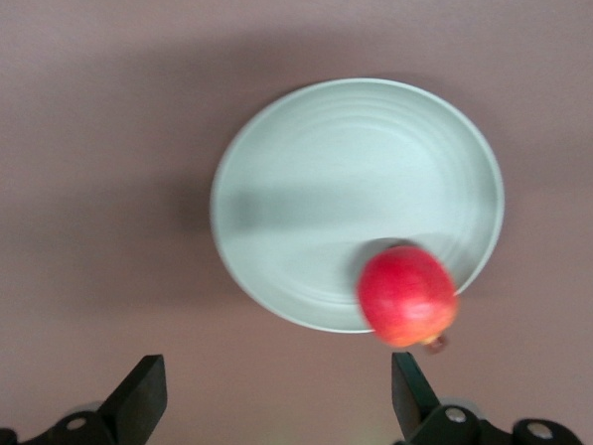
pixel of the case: no case visible
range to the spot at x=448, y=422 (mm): 100
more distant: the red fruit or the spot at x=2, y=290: spot at x=2, y=290
